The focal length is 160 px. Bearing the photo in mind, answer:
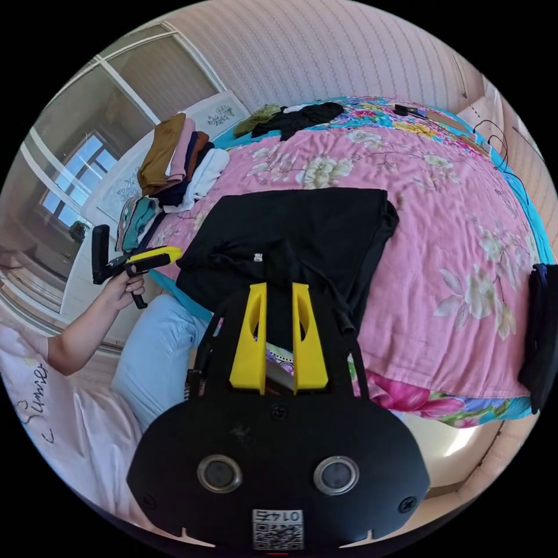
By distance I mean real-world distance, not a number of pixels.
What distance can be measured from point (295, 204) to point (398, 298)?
28.0cm

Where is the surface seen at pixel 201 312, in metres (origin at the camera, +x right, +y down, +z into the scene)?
(-0.228, 0.081, 0.440)

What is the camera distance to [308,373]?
61 mm

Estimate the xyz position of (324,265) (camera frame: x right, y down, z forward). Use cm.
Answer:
(7.3, -3.0, 25.9)

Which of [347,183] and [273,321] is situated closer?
[273,321]

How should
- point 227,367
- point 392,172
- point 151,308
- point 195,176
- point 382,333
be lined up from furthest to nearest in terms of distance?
point 195,176, point 151,308, point 392,172, point 382,333, point 227,367

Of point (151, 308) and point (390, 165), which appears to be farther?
point (151, 308)

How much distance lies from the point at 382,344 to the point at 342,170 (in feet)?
1.43

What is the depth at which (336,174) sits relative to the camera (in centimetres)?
36.9

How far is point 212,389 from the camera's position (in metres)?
0.05

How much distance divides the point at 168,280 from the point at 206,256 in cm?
24.4

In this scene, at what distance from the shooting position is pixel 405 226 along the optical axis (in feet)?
0.77

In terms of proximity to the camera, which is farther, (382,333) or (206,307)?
(206,307)

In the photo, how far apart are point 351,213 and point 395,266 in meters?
0.12

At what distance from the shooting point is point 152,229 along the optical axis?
671 millimetres

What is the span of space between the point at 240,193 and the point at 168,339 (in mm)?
511

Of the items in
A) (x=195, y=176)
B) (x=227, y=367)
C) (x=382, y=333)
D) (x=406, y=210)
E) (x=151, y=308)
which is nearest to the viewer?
(x=227, y=367)

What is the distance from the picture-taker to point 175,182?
1.632 ft

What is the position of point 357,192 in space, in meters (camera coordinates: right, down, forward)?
(0.154, -0.183, 0.272)

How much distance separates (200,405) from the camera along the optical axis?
44mm

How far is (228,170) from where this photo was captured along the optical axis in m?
0.63

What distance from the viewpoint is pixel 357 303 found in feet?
0.72

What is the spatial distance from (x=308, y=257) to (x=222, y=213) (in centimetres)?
31.2
